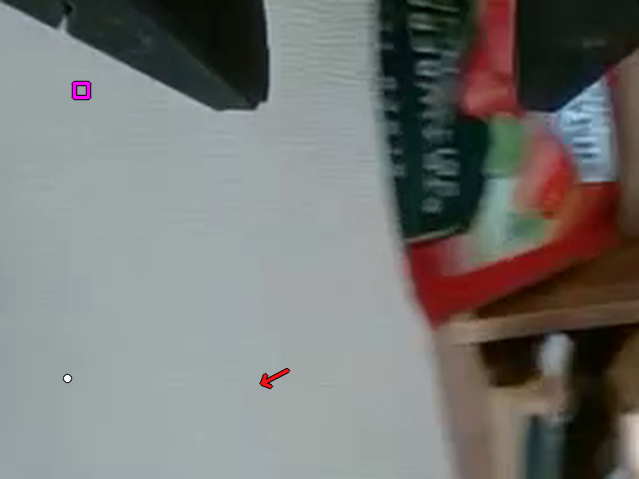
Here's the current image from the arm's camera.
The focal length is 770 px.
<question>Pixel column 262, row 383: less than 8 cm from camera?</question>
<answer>No.</answer>
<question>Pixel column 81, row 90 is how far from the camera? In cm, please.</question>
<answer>18.6 cm.</answer>
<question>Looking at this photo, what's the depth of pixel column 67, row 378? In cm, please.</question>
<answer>20.8 cm.</answer>
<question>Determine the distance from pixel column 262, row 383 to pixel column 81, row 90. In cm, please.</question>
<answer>8.0 cm.</answer>
